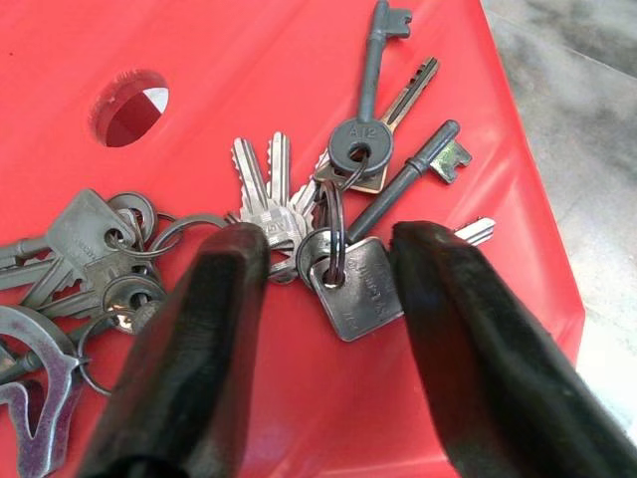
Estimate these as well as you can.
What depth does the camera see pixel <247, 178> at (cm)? 11.7 centimeters
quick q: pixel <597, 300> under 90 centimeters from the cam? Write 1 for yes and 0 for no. 1
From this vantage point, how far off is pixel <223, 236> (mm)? 94 millimeters
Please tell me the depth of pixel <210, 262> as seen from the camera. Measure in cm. 7.3 centimeters
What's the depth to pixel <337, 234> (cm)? 11.3 centimeters
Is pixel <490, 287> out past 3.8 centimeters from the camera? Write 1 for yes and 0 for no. 1
